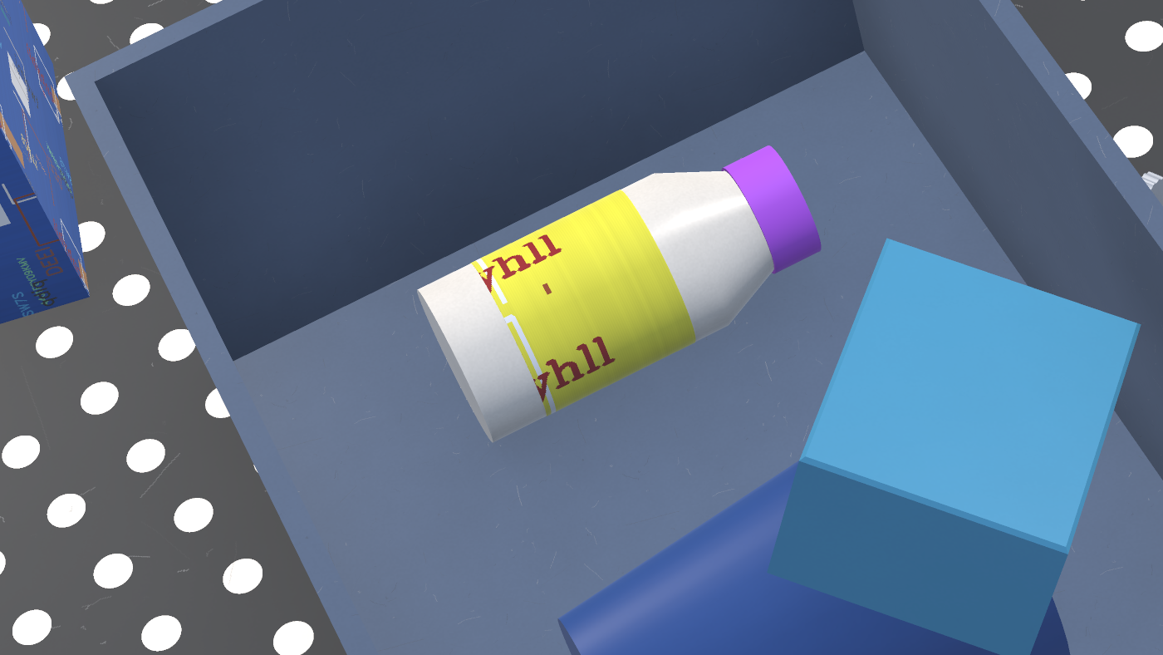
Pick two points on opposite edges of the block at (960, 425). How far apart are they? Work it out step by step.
Real span ≈ 7.9 cm
Endpoints: (896, 617), (1010, 280)
Span in pixels = √((1010 - 896)² + (617 - 280)²) = 356 px
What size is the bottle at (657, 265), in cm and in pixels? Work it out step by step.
Real span ≈ 9.8 cm
Endpoints: (451, 368), (800, 194)
Span in pixels = √((800 - 451)² + (368 - 194)²) = 390 px
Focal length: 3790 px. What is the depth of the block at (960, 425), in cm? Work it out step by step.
Depth = focal length × real span / span in pixels = 3790 × 7.9 / 356 = 84.1 cm
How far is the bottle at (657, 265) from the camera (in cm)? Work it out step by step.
Depth = focal length × real span / span in pixels = 3790 × 9.8 / 390 = 95.2 cm
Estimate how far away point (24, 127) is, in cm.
100.3
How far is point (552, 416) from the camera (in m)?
0.966
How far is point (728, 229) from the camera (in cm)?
94.4
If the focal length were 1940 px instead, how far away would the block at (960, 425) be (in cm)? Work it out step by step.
Depth = focal length × real span / span in pixels = 1940 × 7.9 / 356 = 43.1 cm
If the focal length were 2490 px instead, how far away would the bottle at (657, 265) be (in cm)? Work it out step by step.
Depth = focal length × real span / span in pixels = 2490 × 9.8 / 390 = 62.6 cm
